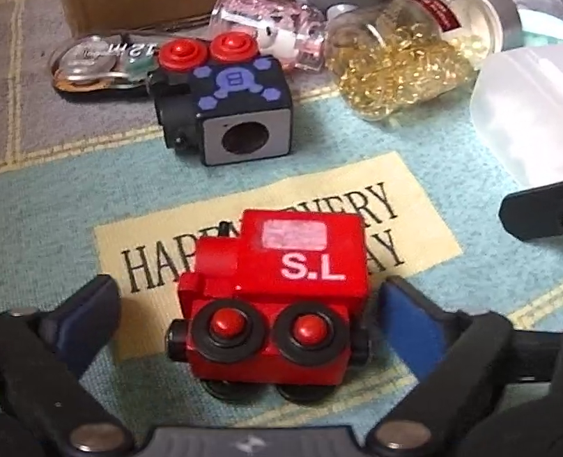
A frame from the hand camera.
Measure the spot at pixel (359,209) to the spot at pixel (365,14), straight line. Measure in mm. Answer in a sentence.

The spot at pixel (359,209) and the spot at pixel (365,14) are 79 millimetres apart.

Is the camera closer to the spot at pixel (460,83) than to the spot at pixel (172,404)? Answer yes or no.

No

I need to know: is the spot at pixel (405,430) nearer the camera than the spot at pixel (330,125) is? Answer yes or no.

Yes

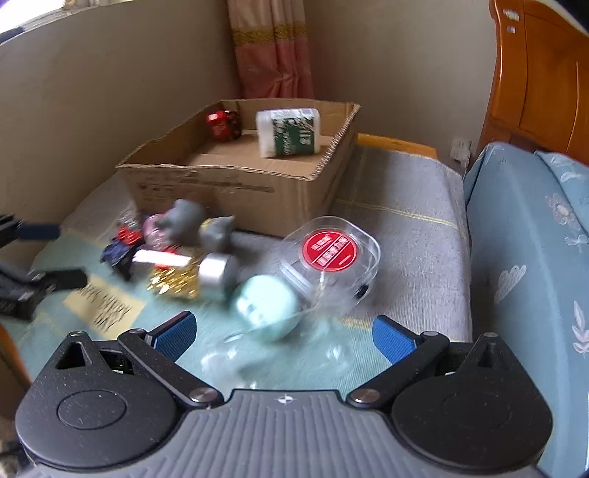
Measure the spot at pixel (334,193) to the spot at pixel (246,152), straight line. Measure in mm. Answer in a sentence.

The spot at pixel (334,193) and the spot at pixel (246,152) are 165 millimetres apart.

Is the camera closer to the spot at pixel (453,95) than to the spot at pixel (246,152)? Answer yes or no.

No

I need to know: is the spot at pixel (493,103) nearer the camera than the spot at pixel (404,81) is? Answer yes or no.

Yes

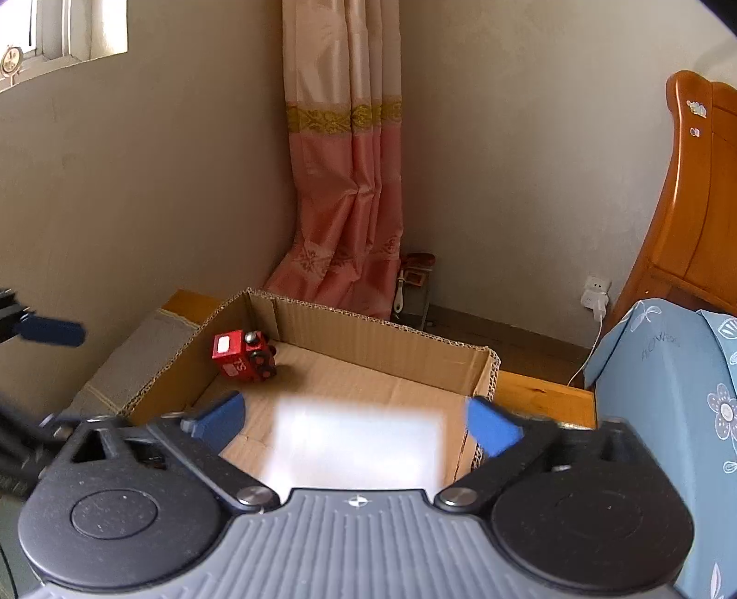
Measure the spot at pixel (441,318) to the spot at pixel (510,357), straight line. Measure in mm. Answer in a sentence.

The spot at pixel (441,318) and the spot at pixel (510,357) are 276 millimetres apart.

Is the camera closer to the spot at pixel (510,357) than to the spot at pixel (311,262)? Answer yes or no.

No

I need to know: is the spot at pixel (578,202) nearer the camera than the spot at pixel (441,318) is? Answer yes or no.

Yes

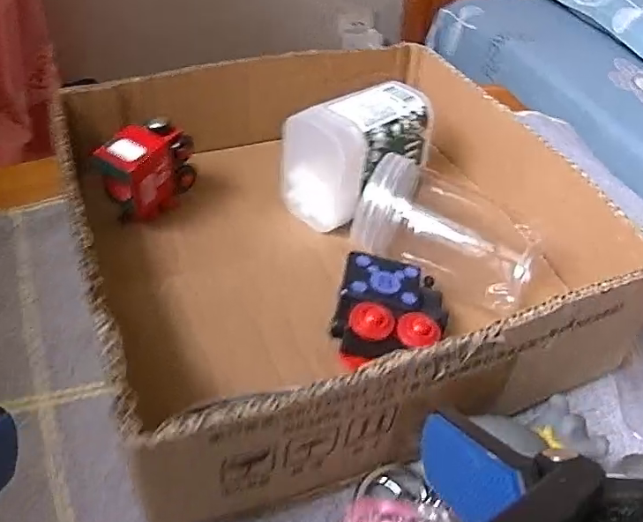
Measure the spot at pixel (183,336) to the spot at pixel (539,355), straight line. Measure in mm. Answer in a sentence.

The spot at pixel (183,336) and the spot at pixel (539,355) are 158 millimetres apart.

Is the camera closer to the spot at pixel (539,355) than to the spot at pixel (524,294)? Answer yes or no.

Yes

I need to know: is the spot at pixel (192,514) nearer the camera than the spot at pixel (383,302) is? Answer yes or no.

Yes

